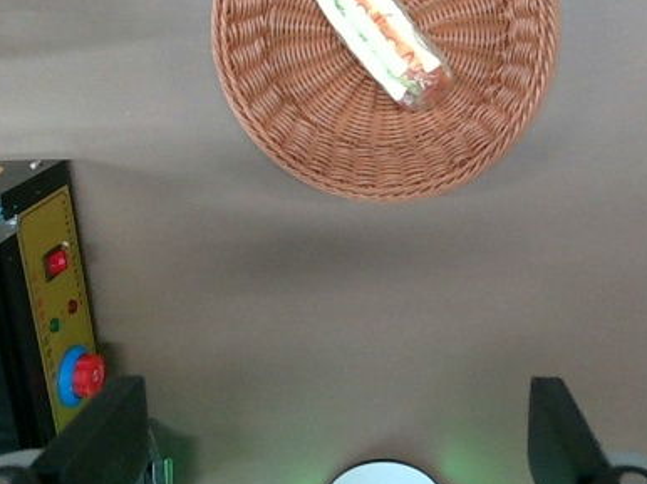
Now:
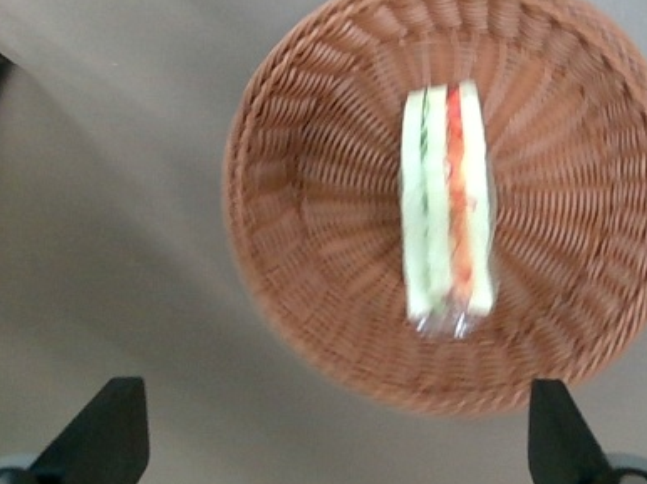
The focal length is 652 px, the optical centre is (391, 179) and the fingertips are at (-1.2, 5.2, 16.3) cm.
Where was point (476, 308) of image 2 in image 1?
[430, 69]
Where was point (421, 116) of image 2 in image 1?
out of view
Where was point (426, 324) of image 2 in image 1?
[411, 102]
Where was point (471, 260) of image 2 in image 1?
[409, 45]
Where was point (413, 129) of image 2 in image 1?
[328, 4]
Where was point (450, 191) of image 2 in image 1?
[372, 19]
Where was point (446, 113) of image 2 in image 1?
out of view
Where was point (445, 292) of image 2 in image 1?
[406, 73]
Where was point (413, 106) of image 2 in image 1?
out of view
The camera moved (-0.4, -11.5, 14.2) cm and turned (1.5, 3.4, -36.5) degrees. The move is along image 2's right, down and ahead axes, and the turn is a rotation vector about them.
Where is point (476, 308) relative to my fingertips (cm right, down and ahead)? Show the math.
Match in image 1: (430, 69)
Lens distortion: small
Without the rotation = (430, 69) rotated by (-1.5, -3.4, 36.5) degrees = (446, 118)
Parallax in y = 118 - 308 = -190 px
Pixels from centre = 118 - 179 = -61 px
Depth = (focal length · move down - pixels from centre · move ahead) / parallax = (652 · (-11.5) - (-61) · 14.2) / (-190) = (-7498 - (-866.2)) / (-190) = -6631.8 / (-190) = 34.9 cm
Right of the camera = (x - centre x) · depth / focal length = (476 - 391) · 34.9 / 652 = 4.5 cm
Down from the camera = (y - centre y) · depth / focal length = (308 - 179) · 34.9 / 652 = 6.9 cm
Offset = (right, down, depth) - fingertips = (4.5, 6.9, 34.9) - (-1.2, 5.2, 16.3) = (5.7, 1.7, 18.6) cm
Would the fingertips close on that exact spot? no
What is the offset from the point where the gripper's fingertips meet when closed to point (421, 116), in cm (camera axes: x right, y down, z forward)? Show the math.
Match in image 1: out of view, so can't triangulate
Depth by eye ≈ 40.2 cm
Right of the camera = (x - centre x) · depth / focal length = (421 - 391) · 40.2 / 652 = 1.8 cm
Down from the camera = (y - centre y) · depth / focal length = (116 - 179) · 40.2 / 652 = -3.9 cm
Offset = (right, down, depth) - fingertips = (1.8, -3.9, 40.2) - (-1.2, 5.2, 16.3) = (3.0, -9.1, 23.9) cm
Would the fingertips close on that exact spot? no
